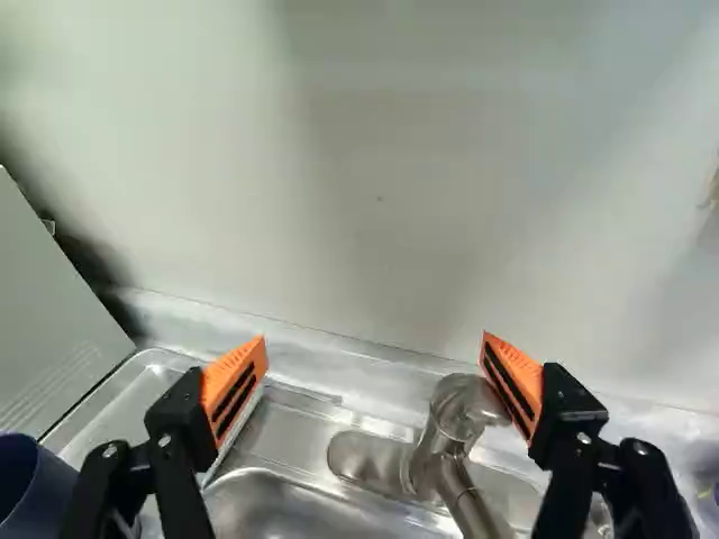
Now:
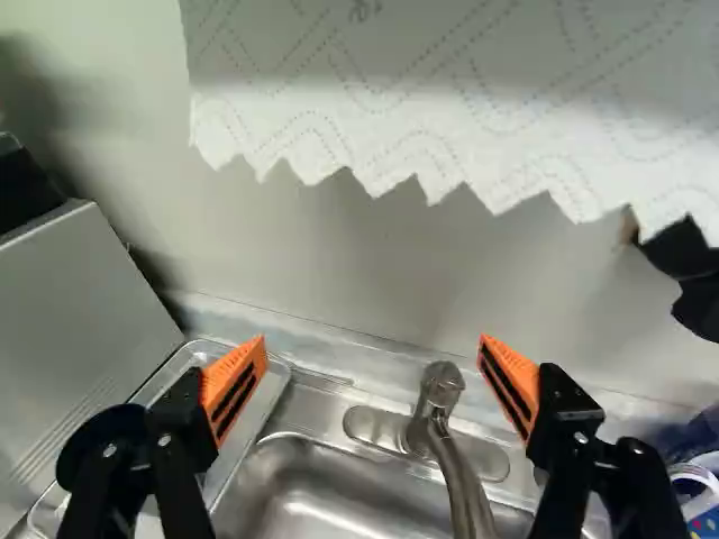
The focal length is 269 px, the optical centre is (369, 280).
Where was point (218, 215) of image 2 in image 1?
[163, 184]
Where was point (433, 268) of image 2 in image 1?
[443, 248]
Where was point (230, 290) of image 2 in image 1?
[190, 287]
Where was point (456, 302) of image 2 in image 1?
[473, 294]
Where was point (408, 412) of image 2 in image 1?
[411, 439]
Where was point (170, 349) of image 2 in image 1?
[116, 360]
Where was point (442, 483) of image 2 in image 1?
[457, 536]
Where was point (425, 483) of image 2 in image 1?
[431, 534]
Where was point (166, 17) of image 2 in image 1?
out of view
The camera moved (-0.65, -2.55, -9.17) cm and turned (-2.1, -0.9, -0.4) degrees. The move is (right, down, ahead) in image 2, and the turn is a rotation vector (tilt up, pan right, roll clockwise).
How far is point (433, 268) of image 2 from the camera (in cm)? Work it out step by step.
In image 1: (443, 248)
Lens distortion: small
With the camera's turn undone = (443, 248) rotated by (2.1, 0.9, 0.4) degrees = (448, 238)
Disparity in y = 238 − 268 = -30 px
Pixels from centre = 238 − 280 = -42 px
Depth = (focal length × move down − pixels from centre × move ahead) / disparity = (269 × (-2.55) − (-42) × (-9.17)) / (-30) = (-685.95 − 385.14) / (-30) = -1071.09 / (-30) = 35.7 cm
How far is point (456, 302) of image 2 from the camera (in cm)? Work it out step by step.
In image 1: (473, 294)
Lens distortion: small
With the camera's turn undone = (473, 294) rotated by (2.1, 0.9, 0.4) degrees = (478, 285)
Disparity in x = 478 − 456 = 22 px
Pixels from centre = 478 − 369 = 109 px
Depth = (focal length × move right − pixels from centre × move ahead) / disparity = (269 × (-0.65) − 109 × (-9.17)) / 22 = (-174.85 − (-999.53)) / 22 = 824.68 / 22 = 37.5 cm
